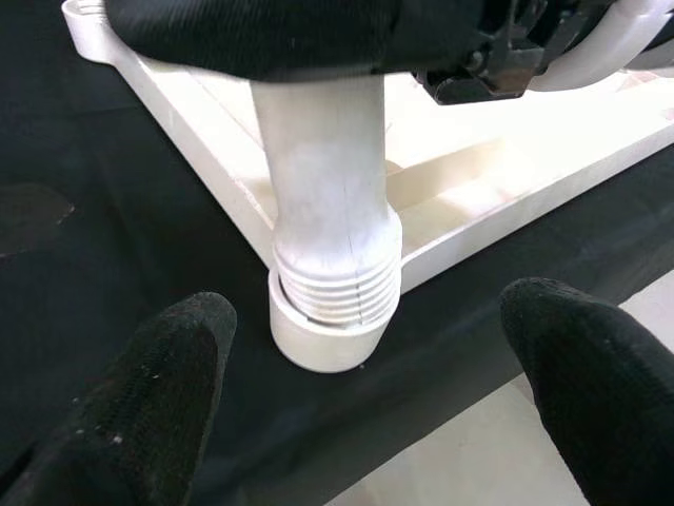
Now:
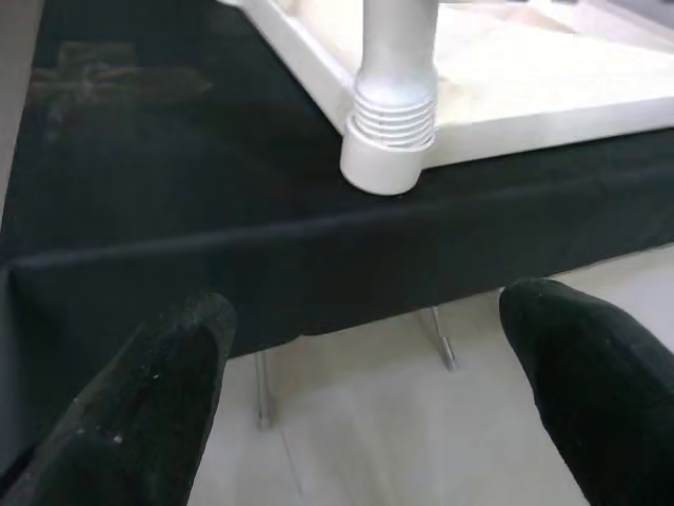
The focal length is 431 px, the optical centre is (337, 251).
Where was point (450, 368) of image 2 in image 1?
hidden
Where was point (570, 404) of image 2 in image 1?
on the gripper
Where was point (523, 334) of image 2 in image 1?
on the gripper
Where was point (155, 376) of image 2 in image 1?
on the gripper
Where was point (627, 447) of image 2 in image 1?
on the gripper
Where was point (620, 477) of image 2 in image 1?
on the gripper
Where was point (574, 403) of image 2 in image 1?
on the gripper
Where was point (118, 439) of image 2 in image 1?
on the gripper
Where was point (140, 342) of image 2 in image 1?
on the gripper
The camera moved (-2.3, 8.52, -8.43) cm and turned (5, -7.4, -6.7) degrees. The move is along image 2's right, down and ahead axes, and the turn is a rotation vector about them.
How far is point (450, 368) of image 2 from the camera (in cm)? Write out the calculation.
Match in image 1: hidden, so can't triangulate
Estimated depth ≈ 99.0 cm
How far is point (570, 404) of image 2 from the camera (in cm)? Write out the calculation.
Match in image 1: it moves with the camera, so can't triangulate
Estimated depth ≈ 7.3 cm
